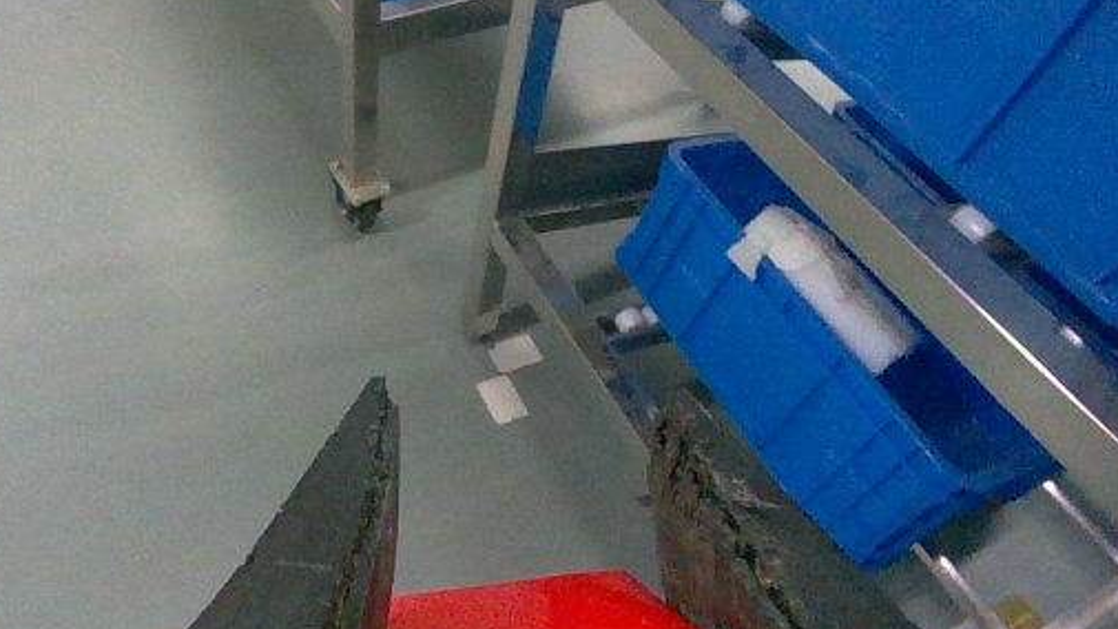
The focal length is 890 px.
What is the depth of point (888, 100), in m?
0.581
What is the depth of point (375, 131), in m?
1.255
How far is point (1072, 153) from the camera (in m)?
0.488
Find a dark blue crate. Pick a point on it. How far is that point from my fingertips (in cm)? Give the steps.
Where the fingertips would meet: pixel (522, 410), depth ≈ 10.1 cm
Dark blue crate: pixel (908, 446), depth ≈ 73.3 cm
Ahead = object depth - fingertip depth = 73.3 - 10.1 = 63.2 cm
Right of the fingertips ≈ 37.9 cm
Down from the fingertips ≈ 17.4 cm
Straight-line distance = √(ahead² + right² + down²) = √(63.2² + 37.9² + 17.4²) = 75.7 cm
